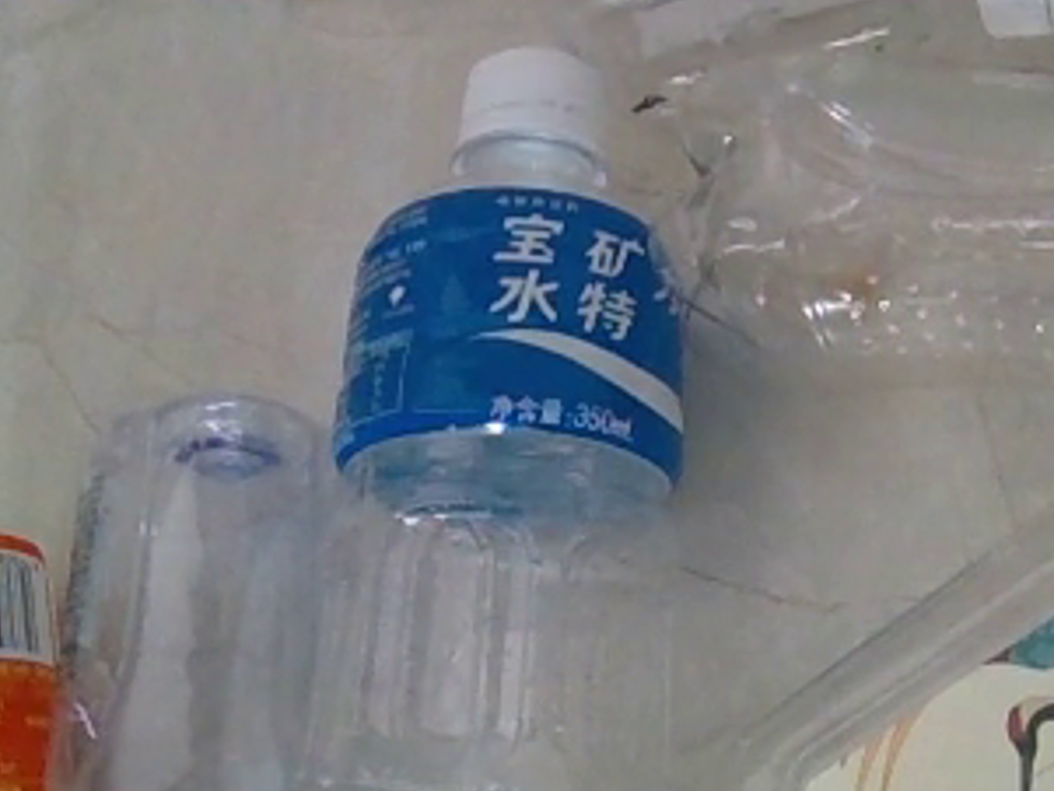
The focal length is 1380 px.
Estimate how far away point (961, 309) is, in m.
0.23
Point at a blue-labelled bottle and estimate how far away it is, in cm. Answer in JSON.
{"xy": [488, 747], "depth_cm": 21.6}
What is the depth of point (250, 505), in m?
0.27
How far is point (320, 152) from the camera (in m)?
0.36
